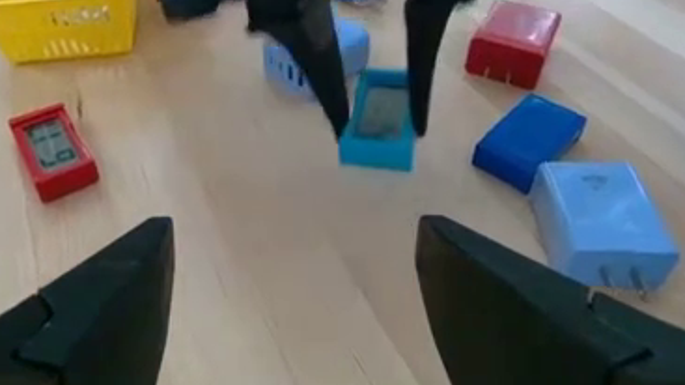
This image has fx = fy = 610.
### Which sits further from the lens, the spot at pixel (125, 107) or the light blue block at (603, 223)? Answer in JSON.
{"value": "spot at pixel (125, 107)"}

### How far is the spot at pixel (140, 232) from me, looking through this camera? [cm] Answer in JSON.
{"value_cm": 9.5}

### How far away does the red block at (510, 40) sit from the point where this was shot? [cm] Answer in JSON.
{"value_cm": 39.2}

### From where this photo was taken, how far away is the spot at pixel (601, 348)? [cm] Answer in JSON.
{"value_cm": 6.7}

